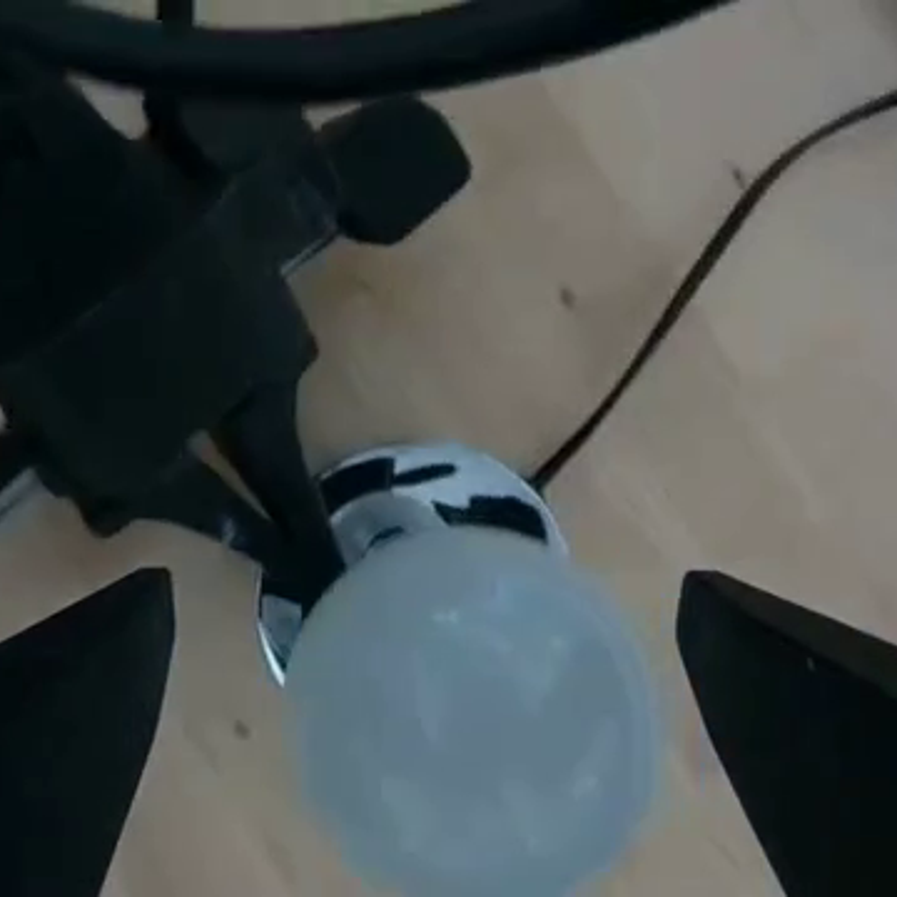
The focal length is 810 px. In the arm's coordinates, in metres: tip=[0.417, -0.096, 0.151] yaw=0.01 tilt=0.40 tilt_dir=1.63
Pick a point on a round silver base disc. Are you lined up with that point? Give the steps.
Round silver base disc: at (399, 489)
Where the gripper would land: (391, 533)
Offset right in the picture ≈ 0.003 m
Offset up in the picture ≈ 0.013 m
Picture right, in the arm's axes = (cos(yaw), sin(yaw)) = (cos(0.01), sin(0.01)) = (1.000, 0.010)
Picture up, in the arm's axes = (-sin(yaw), cos(yaw)) = (-0.010, 1.000)
Move = offset right · picture right + offset up · picture up = 0.003 · (1.000, 0.010) + 0.013 · (-0.010, 1.000) = (0.003, 0.013) m
New position = tip + move = (0.417, -0.096) + (0.003, 0.013) = (0.420, -0.083) m
Length of the move = √(0.003² + 0.013²) = 0.013 m
Lined up (within 0.02 m)? 0.013 < 0.02, so yes
